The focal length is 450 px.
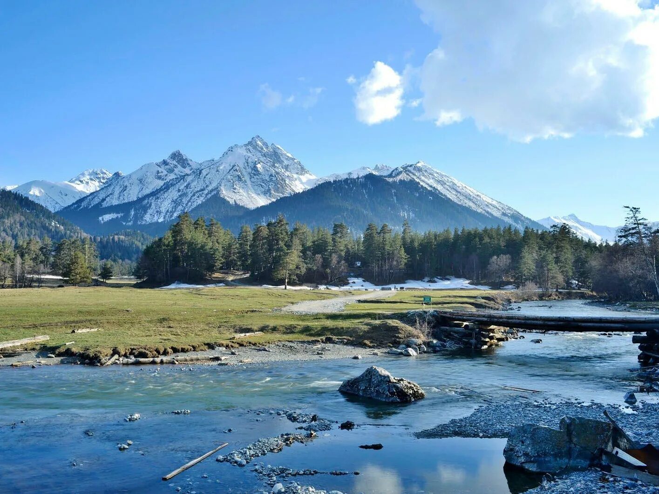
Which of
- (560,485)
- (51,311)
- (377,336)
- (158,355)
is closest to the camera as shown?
(560,485)

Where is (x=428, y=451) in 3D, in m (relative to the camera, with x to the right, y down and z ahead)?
(3.84, 7.91, 17.31)

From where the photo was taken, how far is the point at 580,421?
15114 mm

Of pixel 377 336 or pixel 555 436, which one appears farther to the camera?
pixel 377 336

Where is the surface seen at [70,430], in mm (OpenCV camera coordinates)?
(-11209, 7978, 19576)

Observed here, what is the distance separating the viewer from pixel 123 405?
2323 centimetres

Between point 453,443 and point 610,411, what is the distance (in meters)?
9.24

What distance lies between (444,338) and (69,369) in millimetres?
35858

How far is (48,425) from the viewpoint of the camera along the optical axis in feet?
66.3

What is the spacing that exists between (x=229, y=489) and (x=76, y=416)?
11.8 meters

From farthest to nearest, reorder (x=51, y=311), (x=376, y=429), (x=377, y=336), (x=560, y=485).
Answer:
(x=51, y=311) → (x=377, y=336) → (x=376, y=429) → (x=560, y=485)

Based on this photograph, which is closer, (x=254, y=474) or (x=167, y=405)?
(x=254, y=474)

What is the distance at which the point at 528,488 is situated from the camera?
1420cm

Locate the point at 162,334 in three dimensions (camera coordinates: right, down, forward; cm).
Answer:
(-1653, 864, 4462)

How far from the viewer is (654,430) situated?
18.3m

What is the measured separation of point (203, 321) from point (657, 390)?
43.9 m

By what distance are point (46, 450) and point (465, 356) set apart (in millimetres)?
33404

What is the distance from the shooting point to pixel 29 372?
31229mm

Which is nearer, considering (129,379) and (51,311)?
(129,379)

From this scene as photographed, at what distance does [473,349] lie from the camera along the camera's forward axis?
45739mm

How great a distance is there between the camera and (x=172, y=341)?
40.9 metres

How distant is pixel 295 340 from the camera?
4469 cm

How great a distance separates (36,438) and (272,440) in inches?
383
